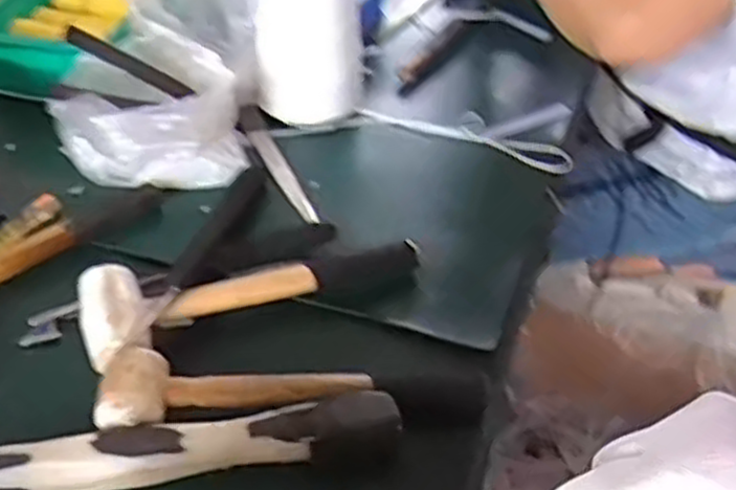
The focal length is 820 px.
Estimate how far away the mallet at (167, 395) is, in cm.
55.3
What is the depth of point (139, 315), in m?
0.608
